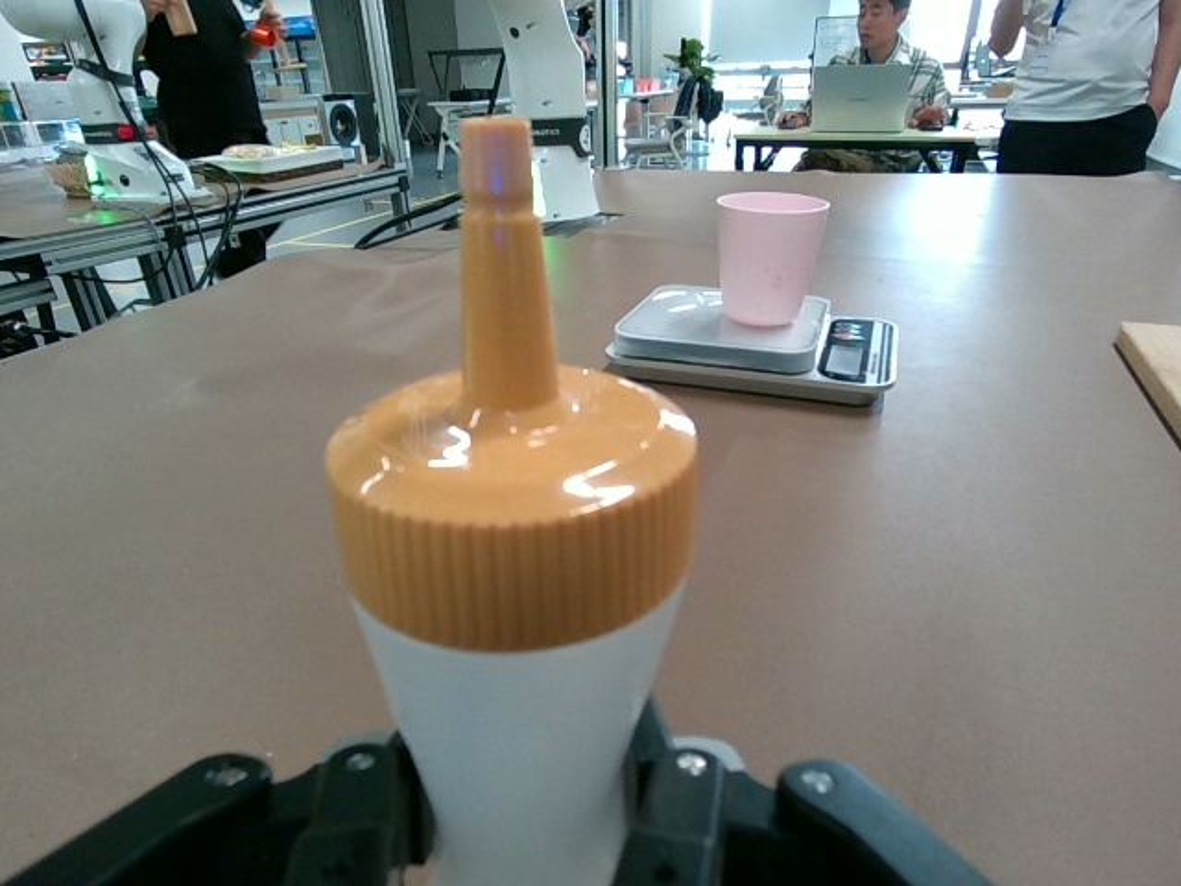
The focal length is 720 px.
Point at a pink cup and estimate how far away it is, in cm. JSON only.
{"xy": [768, 231], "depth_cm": 47.0}
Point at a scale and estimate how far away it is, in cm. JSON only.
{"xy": [678, 340], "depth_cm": 50.3}
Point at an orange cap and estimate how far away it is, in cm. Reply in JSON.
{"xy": [513, 497], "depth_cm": 7.8}
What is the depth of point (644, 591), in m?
0.085
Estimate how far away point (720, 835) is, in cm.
9.6
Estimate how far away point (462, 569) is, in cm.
7.7
